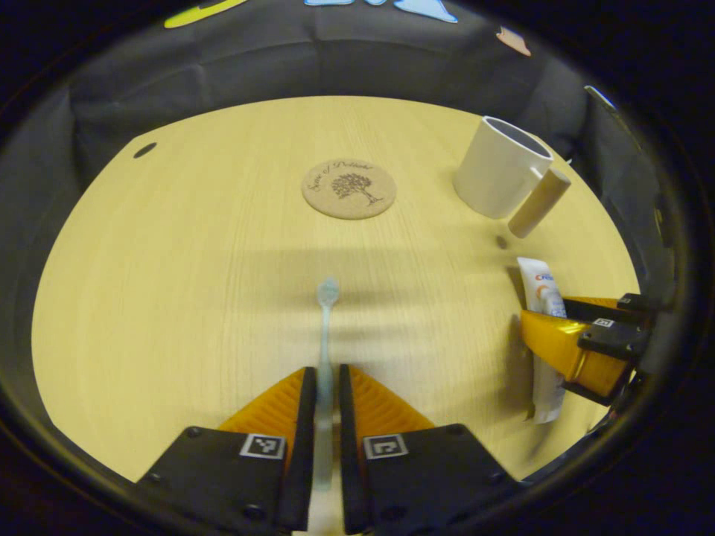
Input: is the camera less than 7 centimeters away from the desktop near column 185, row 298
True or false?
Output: False.
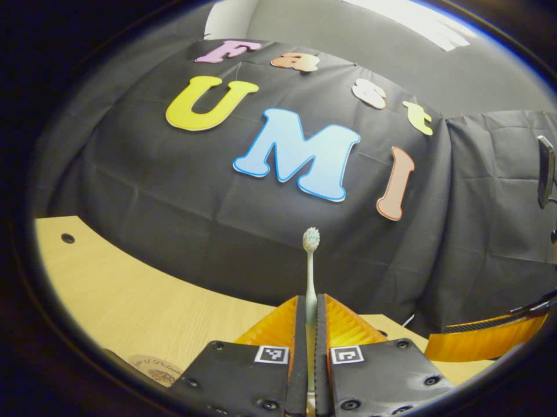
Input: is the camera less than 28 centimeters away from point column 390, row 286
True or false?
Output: False.
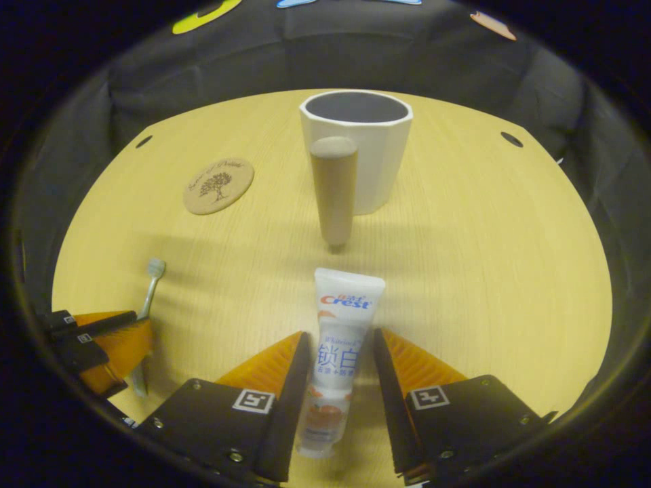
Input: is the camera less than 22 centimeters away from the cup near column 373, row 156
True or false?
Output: True.
